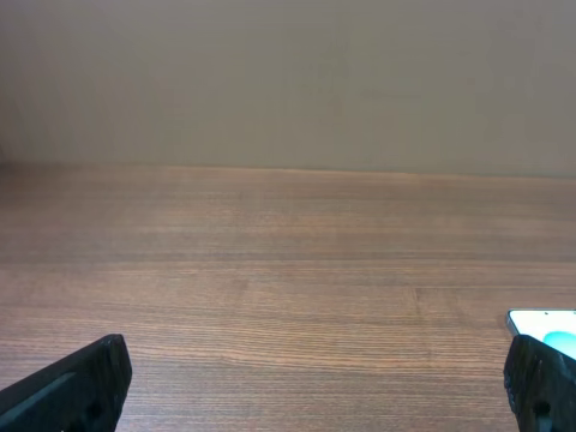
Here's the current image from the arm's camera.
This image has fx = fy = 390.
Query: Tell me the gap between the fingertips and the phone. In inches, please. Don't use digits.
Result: twelve inches
